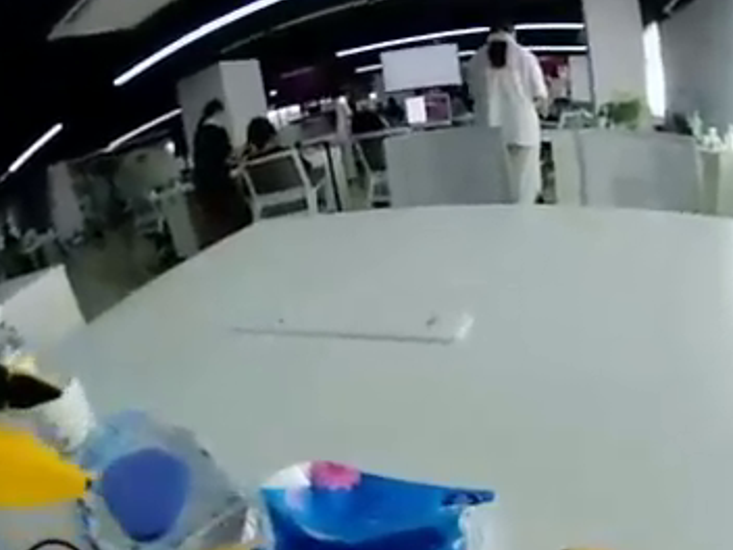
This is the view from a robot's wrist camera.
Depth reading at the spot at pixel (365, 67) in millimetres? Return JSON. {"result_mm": 5255}
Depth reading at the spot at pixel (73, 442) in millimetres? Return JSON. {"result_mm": 336}
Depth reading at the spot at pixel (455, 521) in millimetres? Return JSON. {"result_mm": 188}
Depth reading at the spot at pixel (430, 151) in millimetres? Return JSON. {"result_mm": 1556}
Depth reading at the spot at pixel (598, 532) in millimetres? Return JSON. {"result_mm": 196}
